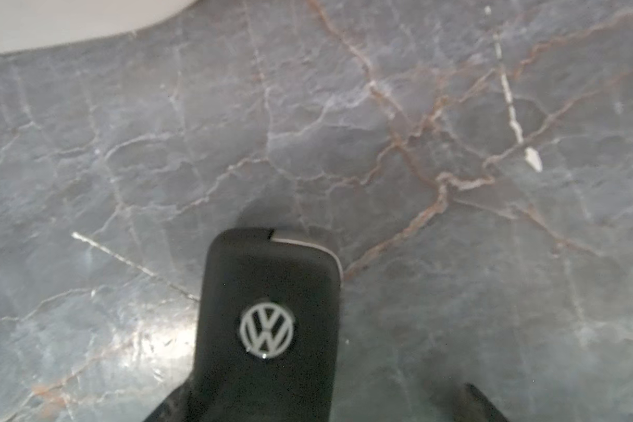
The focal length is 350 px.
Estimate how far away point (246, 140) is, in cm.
9.0
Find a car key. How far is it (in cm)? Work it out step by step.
Location: (269, 319)
Edges: (194, 359), (333, 375)
Apparent size = √((333 - 194)² + (375 - 359)²) = 140 px
Physical size ≈ 3.2 cm
Depth = focal length × physical size / apparent size = 350 × 3.2 / 140 = 8.0 cm
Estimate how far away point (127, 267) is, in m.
0.095
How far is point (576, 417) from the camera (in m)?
0.097
